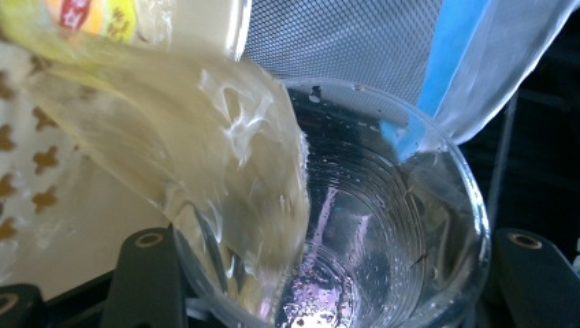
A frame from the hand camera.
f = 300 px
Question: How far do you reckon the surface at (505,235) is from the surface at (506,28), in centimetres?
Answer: 14.8 cm.

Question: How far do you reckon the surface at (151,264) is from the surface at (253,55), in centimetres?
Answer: 23.3 cm.

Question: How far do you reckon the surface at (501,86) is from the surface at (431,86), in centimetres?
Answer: 4.1 cm.

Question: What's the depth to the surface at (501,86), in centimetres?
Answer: 18.3 cm.

